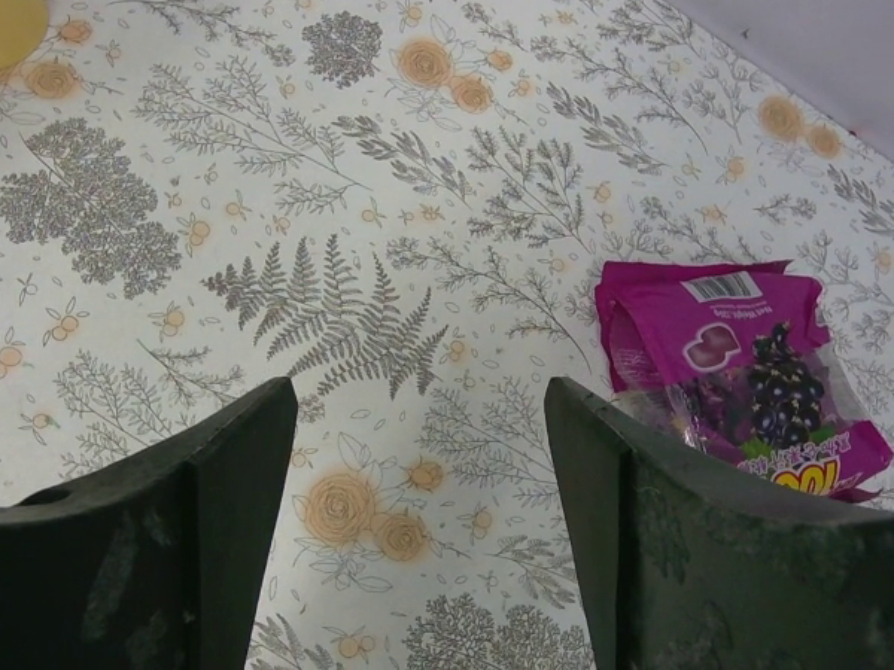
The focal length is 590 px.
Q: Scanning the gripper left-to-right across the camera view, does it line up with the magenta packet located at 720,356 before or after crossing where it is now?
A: after
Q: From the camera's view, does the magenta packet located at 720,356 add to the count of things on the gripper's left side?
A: no
